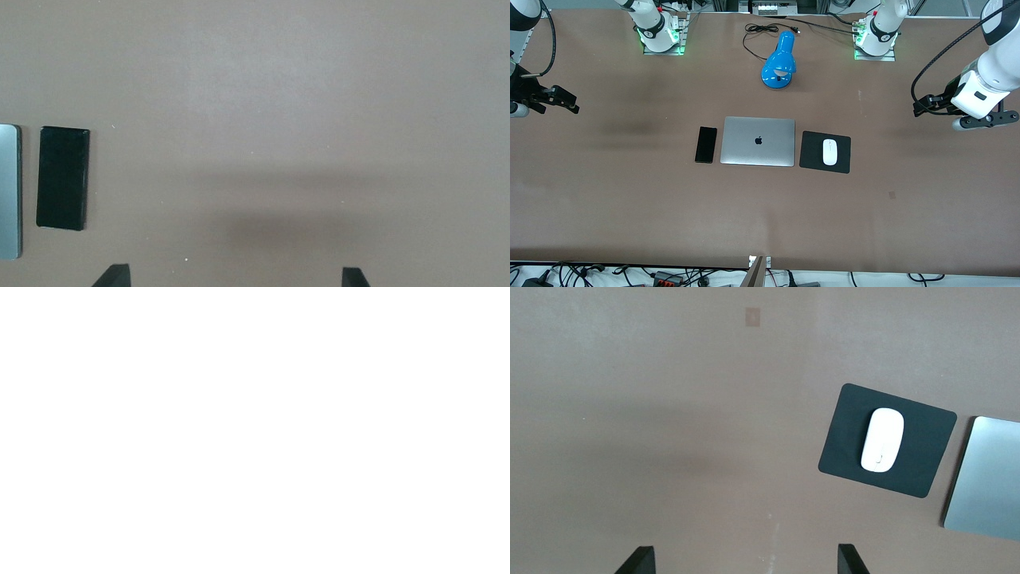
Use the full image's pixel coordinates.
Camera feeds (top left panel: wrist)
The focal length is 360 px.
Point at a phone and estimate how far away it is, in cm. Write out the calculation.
Position in the image: (62, 177)
Edges: (60, 227), (65, 127)
Apparent size = sqrt((65 - 60)^2 + (227 - 127)^2) = 100 px
Actual size ≈ 15.5 cm
Distance = focal length * actual size / apparent size = 360 * 15.5 / 100 = 55.8 cm
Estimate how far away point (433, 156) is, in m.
0.538
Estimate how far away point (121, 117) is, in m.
0.543
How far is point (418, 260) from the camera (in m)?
0.553
